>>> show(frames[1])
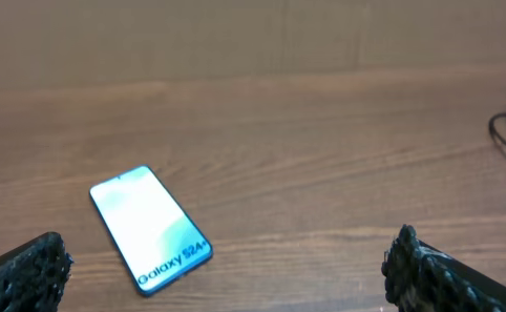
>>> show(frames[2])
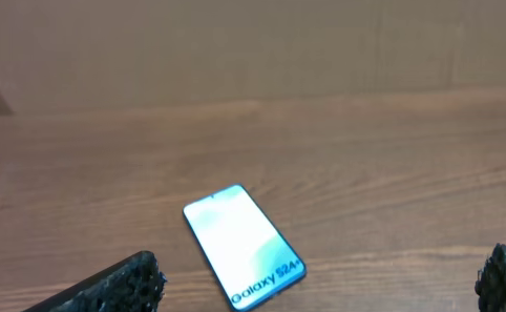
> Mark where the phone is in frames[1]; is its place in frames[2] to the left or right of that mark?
right
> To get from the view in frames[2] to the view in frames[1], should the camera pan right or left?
right
